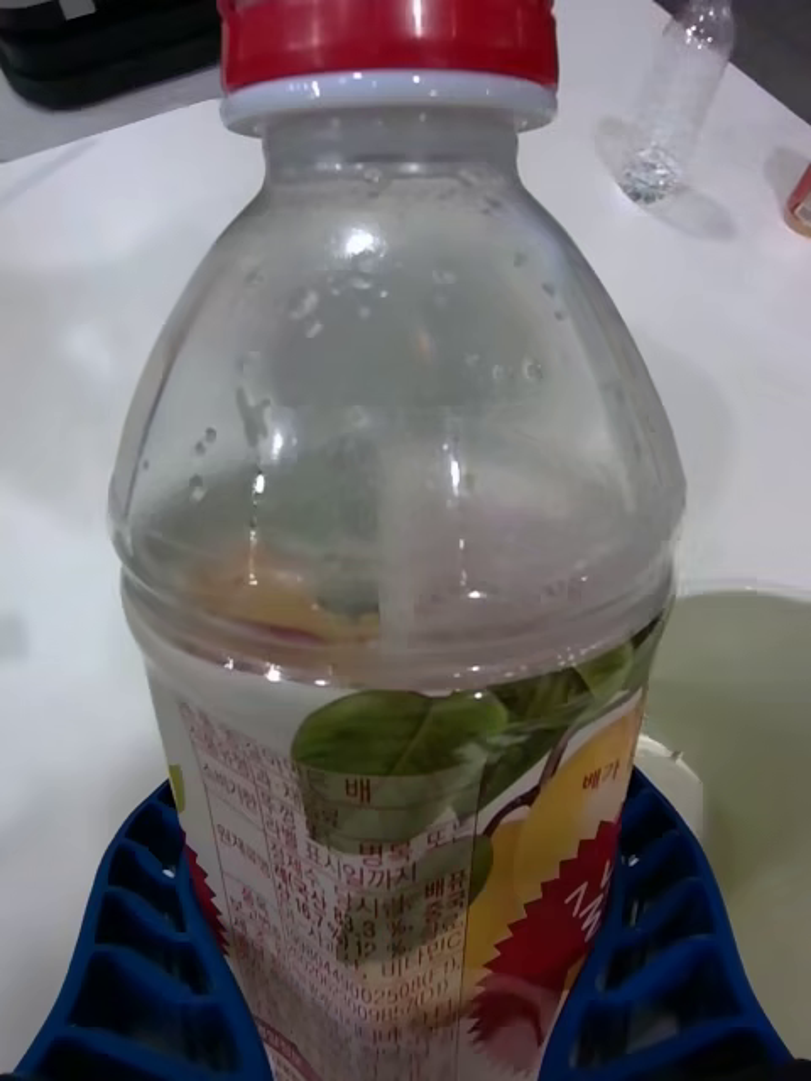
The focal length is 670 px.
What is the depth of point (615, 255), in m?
0.705
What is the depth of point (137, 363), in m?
0.633
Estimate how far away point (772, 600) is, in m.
0.298
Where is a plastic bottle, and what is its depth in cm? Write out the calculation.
Pixel: (688, 70)
Endpoints: (645, 87), (706, 110)
Apparent span = sqrt((706 - 645)^2 + (110 - 87)^2) = 65 px
Real span ≈ 6.5 cm
Distance from the camera = focal length * real span / apparent span = 670 * 6.5 / 65 = 67.0 cm
